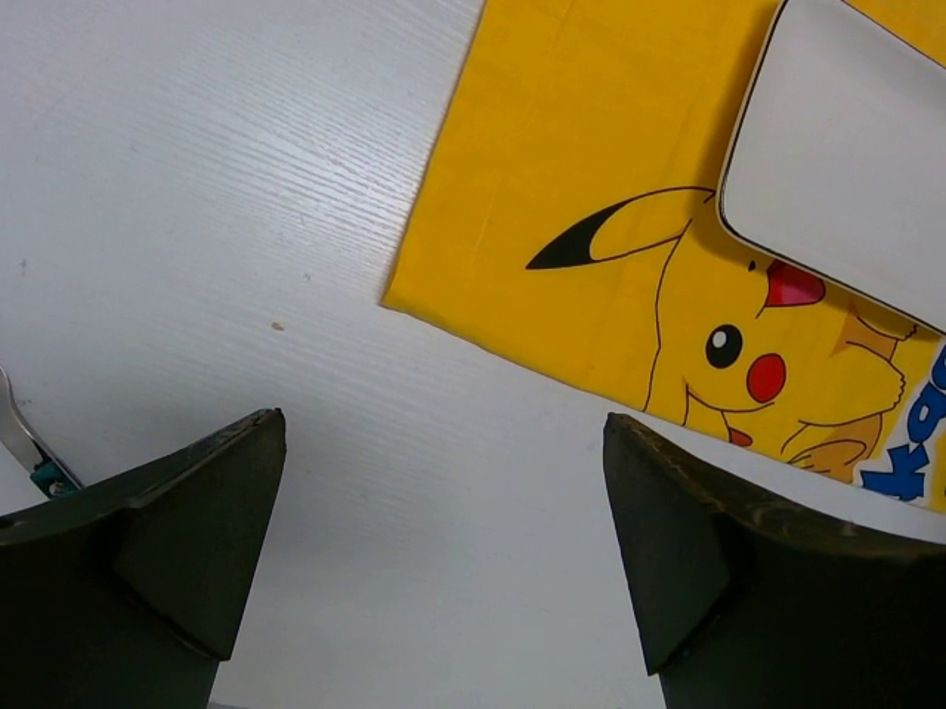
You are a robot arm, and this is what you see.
What is the lateral distance, with direction, from the gripper tips to the yellow cloth at (593,104)? Use inches. -> 3.1 inches right.
How far must the jaws travel forward to reach the level of the yellow cloth at (593,104)? Use inches. -> 9.5 inches.
